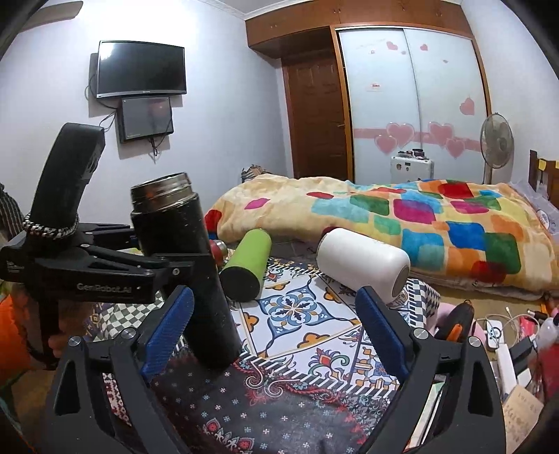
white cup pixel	[363, 265]
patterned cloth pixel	[297, 314]
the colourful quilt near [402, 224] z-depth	59.3 cm
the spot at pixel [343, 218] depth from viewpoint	60.8 cm
